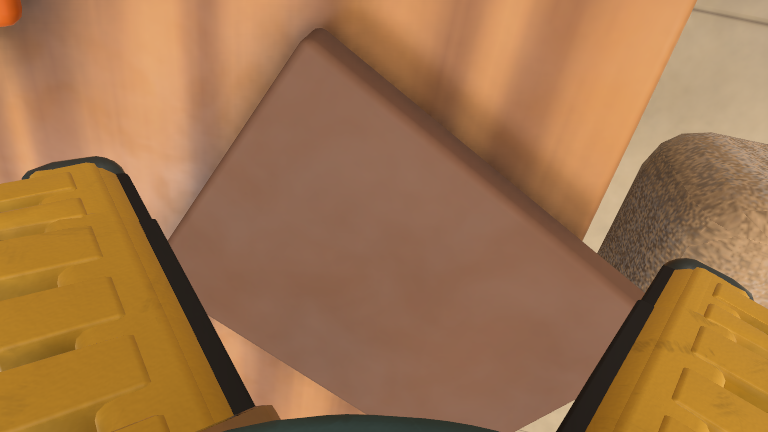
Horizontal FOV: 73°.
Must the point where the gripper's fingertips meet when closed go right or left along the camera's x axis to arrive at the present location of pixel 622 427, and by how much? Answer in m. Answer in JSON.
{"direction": "right", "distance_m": 0.030}

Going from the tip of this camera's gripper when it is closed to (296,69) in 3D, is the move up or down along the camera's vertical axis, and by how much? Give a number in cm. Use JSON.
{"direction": "up", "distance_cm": 6.2}

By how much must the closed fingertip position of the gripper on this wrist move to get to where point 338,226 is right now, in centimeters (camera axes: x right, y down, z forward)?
(-2.1, -0.7, 9.7)

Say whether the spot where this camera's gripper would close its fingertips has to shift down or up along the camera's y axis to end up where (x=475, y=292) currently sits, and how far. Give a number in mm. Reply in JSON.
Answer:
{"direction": "down", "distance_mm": 22}

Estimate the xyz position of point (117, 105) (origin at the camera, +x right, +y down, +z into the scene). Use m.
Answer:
(-0.117, -0.048, 0.226)

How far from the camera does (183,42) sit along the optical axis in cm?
20.6

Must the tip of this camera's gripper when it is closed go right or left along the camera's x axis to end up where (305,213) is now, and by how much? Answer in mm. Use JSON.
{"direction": "left", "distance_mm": 35}

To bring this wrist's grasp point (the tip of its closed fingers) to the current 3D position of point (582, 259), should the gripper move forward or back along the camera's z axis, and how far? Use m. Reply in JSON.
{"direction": "forward", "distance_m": 0.091}

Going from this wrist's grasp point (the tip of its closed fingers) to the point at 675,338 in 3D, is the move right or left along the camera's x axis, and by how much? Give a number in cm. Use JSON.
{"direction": "right", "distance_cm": 4.7}

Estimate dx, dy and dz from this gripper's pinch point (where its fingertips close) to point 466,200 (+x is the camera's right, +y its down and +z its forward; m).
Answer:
(0.030, -0.017, 0.081)

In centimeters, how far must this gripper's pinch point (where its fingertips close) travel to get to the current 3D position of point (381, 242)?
9.8

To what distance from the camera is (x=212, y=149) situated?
231 millimetres

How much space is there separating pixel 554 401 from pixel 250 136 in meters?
0.19

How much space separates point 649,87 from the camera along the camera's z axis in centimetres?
18.7

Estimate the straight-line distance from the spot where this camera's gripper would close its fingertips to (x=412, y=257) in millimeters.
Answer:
101

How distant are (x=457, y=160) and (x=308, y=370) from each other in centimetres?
14.4

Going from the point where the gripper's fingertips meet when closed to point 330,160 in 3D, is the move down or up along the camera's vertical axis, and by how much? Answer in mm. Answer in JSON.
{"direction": "up", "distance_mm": 32}

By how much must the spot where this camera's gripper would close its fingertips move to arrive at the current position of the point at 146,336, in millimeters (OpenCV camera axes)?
(-33, 5, -50)

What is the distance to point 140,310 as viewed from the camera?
0.235 feet

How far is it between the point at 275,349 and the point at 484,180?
0.466 feet
